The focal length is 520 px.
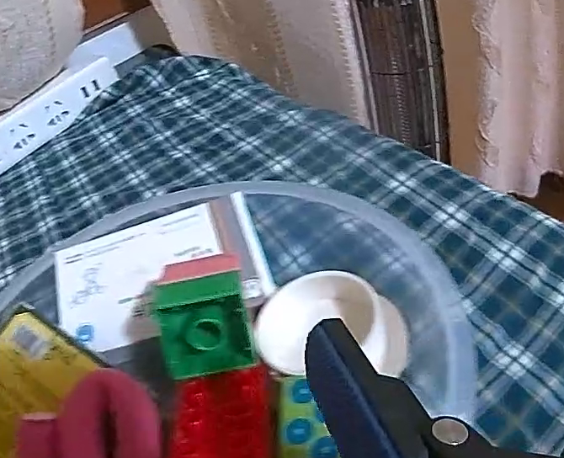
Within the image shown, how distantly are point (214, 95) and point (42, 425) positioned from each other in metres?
0.341

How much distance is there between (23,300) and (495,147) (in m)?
0.863

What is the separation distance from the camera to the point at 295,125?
0.359 meters

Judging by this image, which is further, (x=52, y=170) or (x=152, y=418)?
(x=52, y=170)

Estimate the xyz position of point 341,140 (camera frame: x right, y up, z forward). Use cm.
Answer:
(3.9, 5.6, 33.1)

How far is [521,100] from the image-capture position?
0.975 m

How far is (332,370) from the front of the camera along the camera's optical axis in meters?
0.104

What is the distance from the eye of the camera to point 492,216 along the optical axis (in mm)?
247

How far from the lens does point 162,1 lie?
0.518 metres

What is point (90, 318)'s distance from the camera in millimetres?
222

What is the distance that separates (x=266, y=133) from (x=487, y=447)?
0.303 metres

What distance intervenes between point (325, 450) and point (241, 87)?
0.340 meters

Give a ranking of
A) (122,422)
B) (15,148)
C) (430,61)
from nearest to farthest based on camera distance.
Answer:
(122,422) → (15,148) → (430,61)

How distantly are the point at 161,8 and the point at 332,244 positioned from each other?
38.7 centimetres

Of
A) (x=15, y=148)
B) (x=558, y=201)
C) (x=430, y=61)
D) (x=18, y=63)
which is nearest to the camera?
(x=18, y=63)

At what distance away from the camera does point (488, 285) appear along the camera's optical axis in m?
0.222

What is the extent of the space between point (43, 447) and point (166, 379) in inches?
2.98

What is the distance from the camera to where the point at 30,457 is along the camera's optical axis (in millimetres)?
143

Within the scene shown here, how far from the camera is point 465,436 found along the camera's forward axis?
8.4cm

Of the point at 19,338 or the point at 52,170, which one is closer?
the point at 19,338

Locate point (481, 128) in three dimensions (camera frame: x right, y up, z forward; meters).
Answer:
(0.358, 0.164, 0.854)

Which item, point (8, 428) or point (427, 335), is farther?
point (427, 335)

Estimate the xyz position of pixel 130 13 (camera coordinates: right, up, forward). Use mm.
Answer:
(-169, 253, 553)
